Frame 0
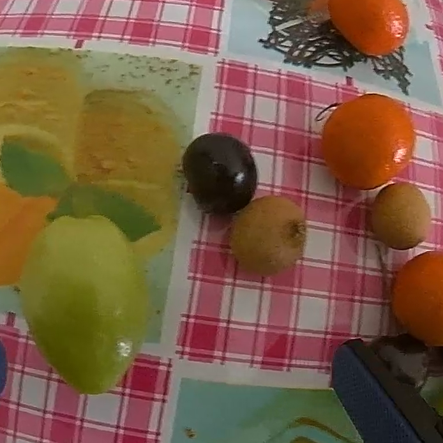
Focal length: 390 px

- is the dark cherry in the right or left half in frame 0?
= right
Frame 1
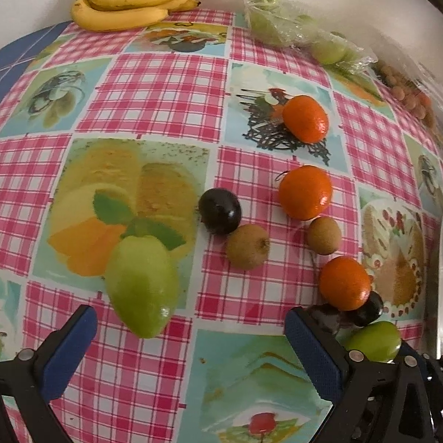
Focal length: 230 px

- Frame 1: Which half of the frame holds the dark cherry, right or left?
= right
